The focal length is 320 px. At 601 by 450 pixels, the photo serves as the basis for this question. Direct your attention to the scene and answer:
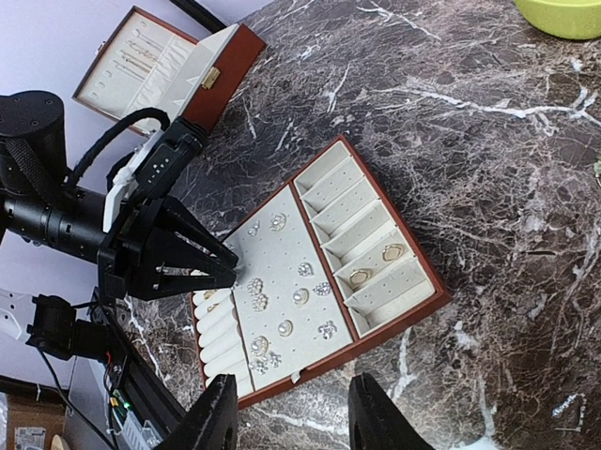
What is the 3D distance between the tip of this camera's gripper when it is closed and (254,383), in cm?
14.1

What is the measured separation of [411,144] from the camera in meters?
0.234

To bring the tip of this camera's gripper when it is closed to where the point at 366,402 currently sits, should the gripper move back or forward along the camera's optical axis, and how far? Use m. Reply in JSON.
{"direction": "back", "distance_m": 0.018}

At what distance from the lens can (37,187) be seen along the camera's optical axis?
171 millimetres

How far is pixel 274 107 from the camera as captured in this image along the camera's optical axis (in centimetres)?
38.6

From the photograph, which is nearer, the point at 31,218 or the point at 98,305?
the point at 31,218

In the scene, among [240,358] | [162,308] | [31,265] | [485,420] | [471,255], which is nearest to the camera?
[485,420]

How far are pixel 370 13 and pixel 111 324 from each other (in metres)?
0.607

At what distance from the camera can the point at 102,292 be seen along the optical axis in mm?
202

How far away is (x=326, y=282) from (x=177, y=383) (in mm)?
229

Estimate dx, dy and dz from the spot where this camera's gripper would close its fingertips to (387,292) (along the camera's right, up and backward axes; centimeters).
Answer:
(5.9, 1.0, -9.9)

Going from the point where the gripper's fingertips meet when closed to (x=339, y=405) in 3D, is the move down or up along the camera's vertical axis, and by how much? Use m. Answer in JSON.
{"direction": "down", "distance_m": 0.070}

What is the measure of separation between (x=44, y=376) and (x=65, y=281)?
0.792 ft

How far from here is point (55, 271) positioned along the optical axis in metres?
0.568

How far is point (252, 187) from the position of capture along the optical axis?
1.149 feet

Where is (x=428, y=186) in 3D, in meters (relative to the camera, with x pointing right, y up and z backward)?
(0.097, 0.028, -0.213)

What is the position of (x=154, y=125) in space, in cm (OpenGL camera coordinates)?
(-27.2, 19.9, -57.8)

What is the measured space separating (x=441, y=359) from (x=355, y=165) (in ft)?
0.493

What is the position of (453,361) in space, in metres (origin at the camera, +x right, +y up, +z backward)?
(0.094, -0.079, -0.159)

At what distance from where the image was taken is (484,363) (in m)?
0.147

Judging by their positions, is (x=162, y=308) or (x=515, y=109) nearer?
(x=515, y=109)

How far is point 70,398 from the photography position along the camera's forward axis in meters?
0.544

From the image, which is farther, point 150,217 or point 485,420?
point 150,217

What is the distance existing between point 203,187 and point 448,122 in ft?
1.051

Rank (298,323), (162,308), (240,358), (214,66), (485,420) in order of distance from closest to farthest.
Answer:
(485,420) < (298,323) < (240,358) < (162,308) < (214,66)

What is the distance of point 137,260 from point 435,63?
29.2cm

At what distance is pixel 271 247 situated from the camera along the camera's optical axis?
10.24 inches
